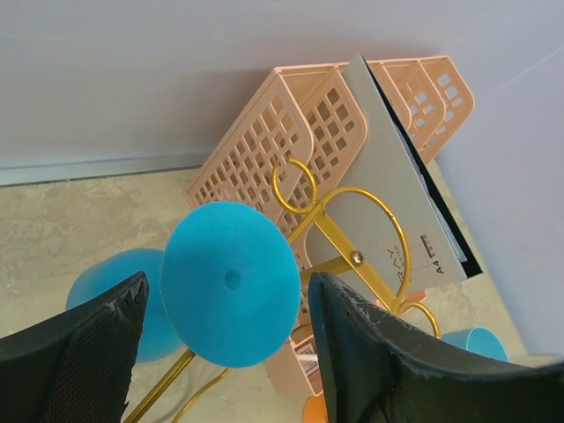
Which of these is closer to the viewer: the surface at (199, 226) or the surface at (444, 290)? surface at (199, 226)
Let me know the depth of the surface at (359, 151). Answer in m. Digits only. 0.406
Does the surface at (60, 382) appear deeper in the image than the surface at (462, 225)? no
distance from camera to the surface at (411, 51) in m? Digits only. 0.533
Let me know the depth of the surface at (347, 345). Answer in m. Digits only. 0.102
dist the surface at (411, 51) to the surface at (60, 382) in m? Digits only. 0.570
